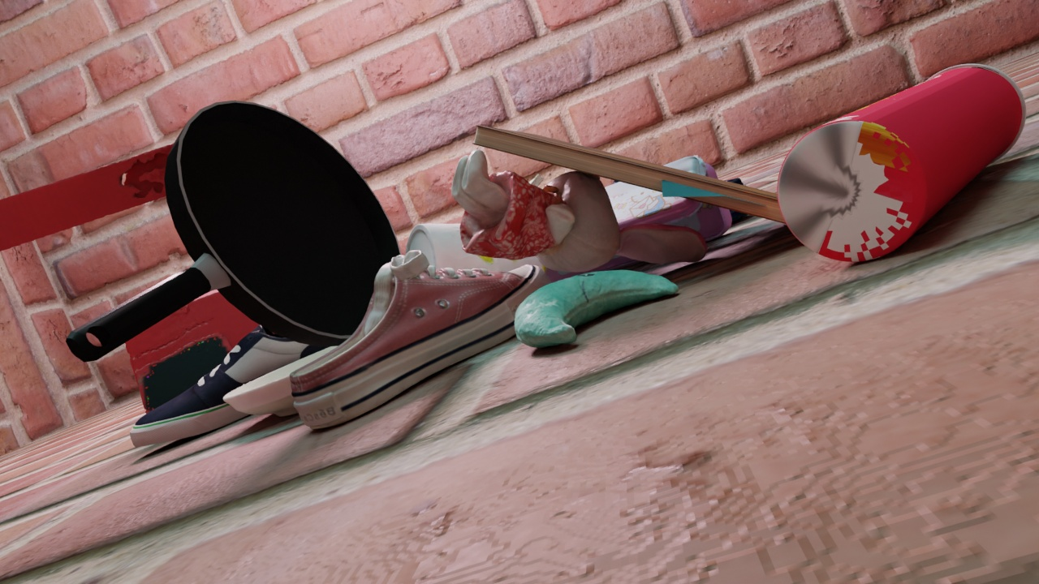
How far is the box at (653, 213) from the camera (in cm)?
72.1
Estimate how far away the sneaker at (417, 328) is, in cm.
55.1
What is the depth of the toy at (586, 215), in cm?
57.5
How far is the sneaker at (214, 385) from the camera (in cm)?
75.5
